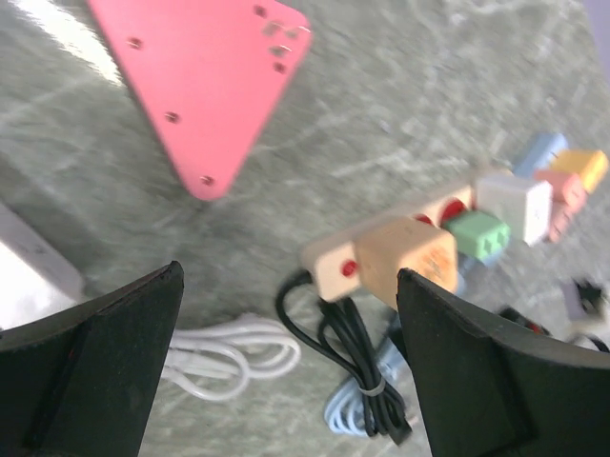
For the light blue power strip at pixel 344,413 versus the beige power strip at pixel 365,254 in the camera frame, the vertical direction is down.
On the horizontal axis of the image, the gripper is positioned relative to the beige power strip at pixel 365,254 on the left.
With respect to the fingertips, the light blue power strip at pixel 344,413 shows up on the right side of the frame.
